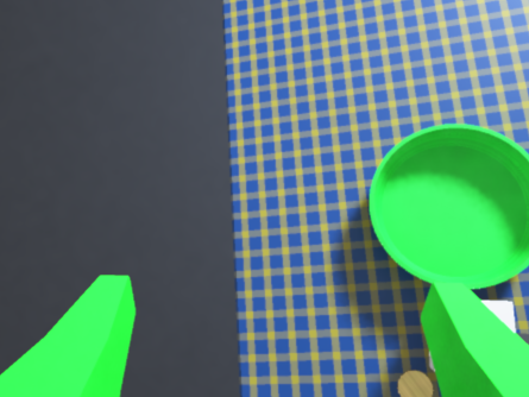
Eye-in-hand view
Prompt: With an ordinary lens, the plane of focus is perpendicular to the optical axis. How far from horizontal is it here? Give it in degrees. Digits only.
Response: 17

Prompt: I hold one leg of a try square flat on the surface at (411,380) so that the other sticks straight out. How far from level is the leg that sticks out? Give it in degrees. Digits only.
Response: 90

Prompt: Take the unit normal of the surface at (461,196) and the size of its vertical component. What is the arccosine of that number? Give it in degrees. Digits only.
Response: 0

